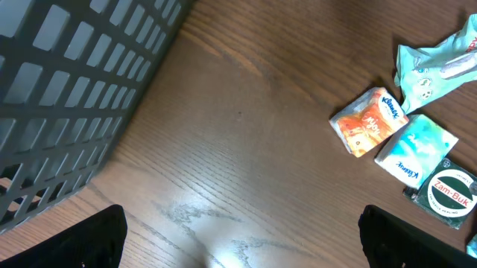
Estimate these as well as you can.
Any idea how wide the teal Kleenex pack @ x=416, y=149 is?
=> ~7.4 cm.
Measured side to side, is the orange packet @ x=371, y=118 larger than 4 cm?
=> Yes.
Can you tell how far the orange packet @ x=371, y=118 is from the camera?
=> ~27.2 cm.
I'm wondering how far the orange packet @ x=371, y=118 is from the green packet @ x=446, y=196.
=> ~12.7 cm.
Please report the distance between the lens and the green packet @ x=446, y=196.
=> ~27.7 cm.
